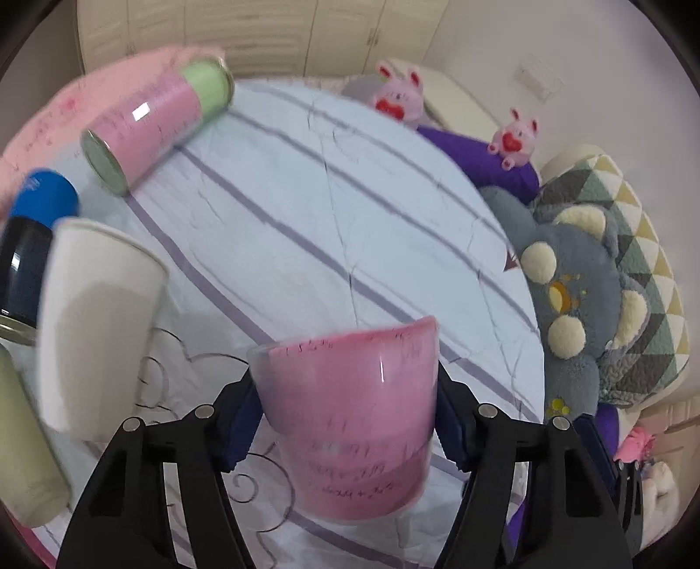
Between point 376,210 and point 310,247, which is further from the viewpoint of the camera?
point 376,210

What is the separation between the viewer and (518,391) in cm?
14.7

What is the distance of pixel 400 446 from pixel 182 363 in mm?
111

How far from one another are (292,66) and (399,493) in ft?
6.291

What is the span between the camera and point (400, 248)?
0.571 ft

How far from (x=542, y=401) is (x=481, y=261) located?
123 mm

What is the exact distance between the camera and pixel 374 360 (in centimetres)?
6.8

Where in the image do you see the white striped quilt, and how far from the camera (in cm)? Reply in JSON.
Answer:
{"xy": [333, 228], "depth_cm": 17.1}

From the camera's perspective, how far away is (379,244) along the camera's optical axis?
17.2 cm

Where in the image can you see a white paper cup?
(94, 324)

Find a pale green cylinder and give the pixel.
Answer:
(22, 447)

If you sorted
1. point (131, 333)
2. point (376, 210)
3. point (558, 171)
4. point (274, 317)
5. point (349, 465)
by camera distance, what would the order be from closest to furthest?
point (349, 465) < point (131, 333) < point (274, 317) < point (376, 210) < point (558, 171)

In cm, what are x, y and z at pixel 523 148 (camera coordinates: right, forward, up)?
(44.6, 49.2, 34.7)

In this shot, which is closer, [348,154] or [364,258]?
[364,258]

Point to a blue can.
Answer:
[31, 245]

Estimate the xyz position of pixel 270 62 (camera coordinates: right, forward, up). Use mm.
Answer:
(-454, 1191, 1395)

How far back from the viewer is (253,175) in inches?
6.97

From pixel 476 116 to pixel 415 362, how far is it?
4.082 feet

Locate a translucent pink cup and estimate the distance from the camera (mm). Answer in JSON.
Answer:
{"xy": [350, 416], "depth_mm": 66}

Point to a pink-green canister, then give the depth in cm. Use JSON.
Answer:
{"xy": [158, 123], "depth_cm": 13.1}

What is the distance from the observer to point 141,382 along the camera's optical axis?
10.6 cm

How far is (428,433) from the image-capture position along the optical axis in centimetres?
7.9

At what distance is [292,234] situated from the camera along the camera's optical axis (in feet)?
0.535
